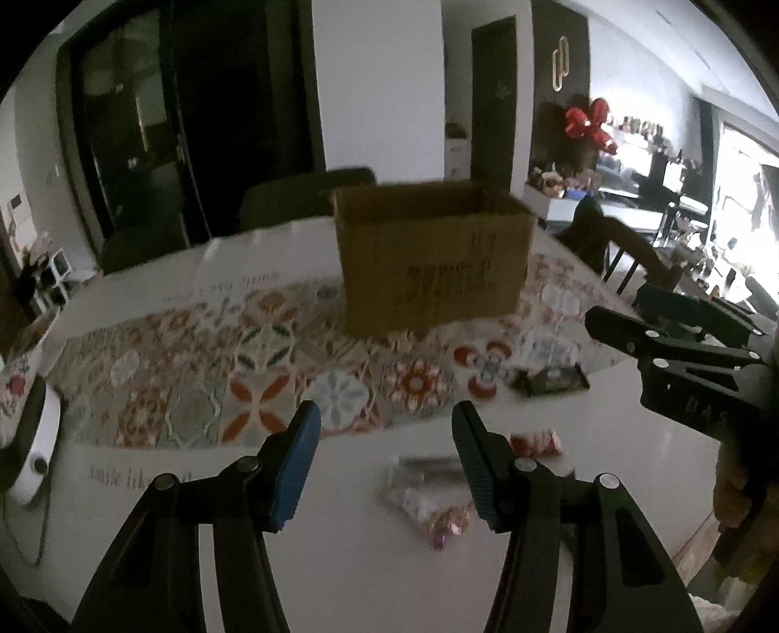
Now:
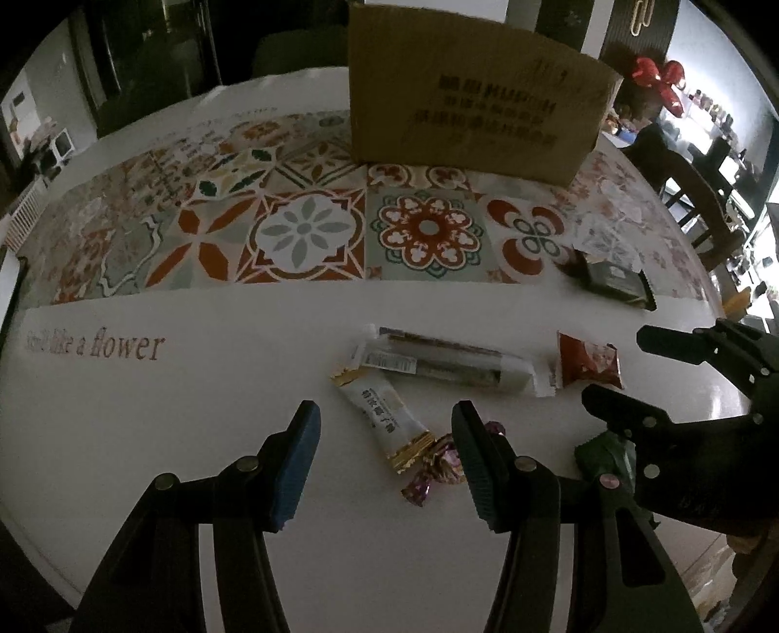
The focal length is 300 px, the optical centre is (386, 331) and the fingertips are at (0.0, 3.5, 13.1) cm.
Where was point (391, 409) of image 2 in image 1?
[416, 500]
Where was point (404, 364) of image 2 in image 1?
[417, 476]
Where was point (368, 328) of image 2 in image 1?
[392, 460]
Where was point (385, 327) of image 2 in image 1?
[402, 456]
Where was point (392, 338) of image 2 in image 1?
[408, 463]
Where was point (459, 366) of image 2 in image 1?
[452, 470]
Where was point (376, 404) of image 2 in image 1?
[406, 500]
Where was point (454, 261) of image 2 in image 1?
[436, 404]
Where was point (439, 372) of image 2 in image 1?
[440, 476]
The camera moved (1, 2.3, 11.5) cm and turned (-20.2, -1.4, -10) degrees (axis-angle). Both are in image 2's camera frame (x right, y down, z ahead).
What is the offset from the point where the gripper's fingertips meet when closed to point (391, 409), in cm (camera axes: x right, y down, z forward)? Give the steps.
Same point in image 1: (416, 500)
Lens distortion: too large to triangulate
Estimated depth ≈ 13.9 cm
Right of the camera = (x - centre x) * depth / focal length = (391 - 386) * 13.9 / 300 = 0.2 cm
Down from the camera = (y - centre y) * depth / focal length = (409 - 331) * 13.9 / 300 = 3.6 cm
From the fingertips = (right, down, depth) - fingertips = (0.2, 3.6, 13.9) - (0.0, 3.5, 13.1) = (0.2, 0.1, 0.8) cm
If I closed now, would that point be between the fingertips? maybe
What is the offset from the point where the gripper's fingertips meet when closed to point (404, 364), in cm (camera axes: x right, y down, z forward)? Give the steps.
Same point in image 1: (417, 476)
Lens distortion: small
Corrected for the turn = (417, 476) rotated by (20.2, 1.4, 10) degrees = (407, 364)
Parallax in x = 407 - 404 = 3 px, too small to triangulate
Estimated depth ≈ 14.6 cm
Right of the camera = (x - centre x) * depth / focal length = (404 - 386) * 14.6 / 300 = 0.9 cm
Down from the camera = (y - centre y) * depth / focal length = (364 - 331) * 14.6 / 300 = 1.6 cm
From the fingertips = (right, down, depth) - fingertips = (0.9, 1.6, 14.6) - (0.0, 3.5, 13.1) = (0.9, -1.9, 1.5) cm
If I closed now, would that point be between the fingertips? no
